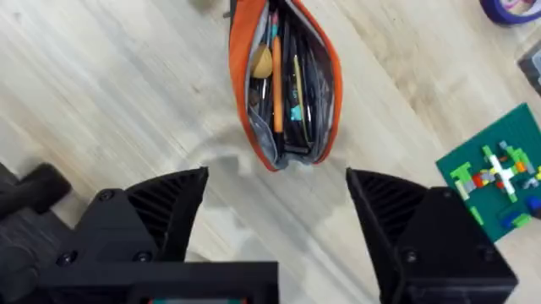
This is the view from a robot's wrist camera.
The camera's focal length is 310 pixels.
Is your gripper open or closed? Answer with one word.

Open

How far back is the green brick plate at pixel (494, 172) relative to the bag at pixel (240, 59), as seen by the camera, in inches? Just the number.

5.0

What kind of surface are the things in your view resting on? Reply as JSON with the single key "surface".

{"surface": "light wood-look surface"}

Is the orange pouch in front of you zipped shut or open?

Open

How far into the scene is the pens at pixel (276, 81), counting from the camera, in inches? Just the number.

14.6

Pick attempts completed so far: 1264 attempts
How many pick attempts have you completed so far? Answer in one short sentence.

I have completed 1264 pick attempts so far.

